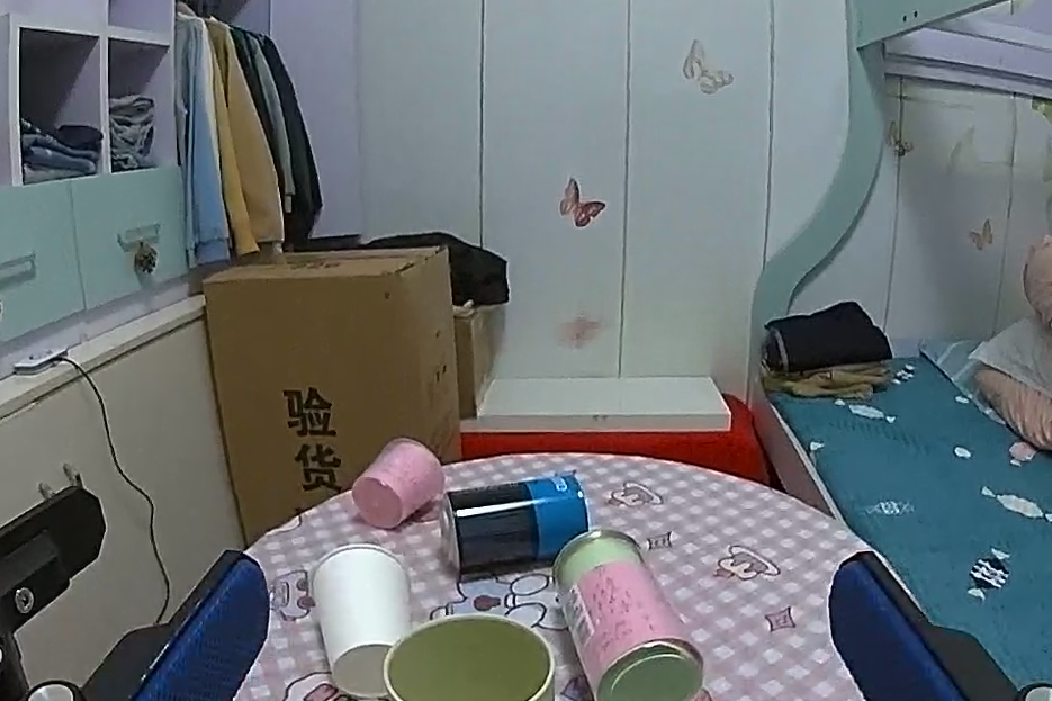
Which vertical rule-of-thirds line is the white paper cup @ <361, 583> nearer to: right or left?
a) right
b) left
b) left
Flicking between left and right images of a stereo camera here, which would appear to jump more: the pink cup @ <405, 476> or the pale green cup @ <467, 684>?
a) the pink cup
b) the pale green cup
b) the pale green cup
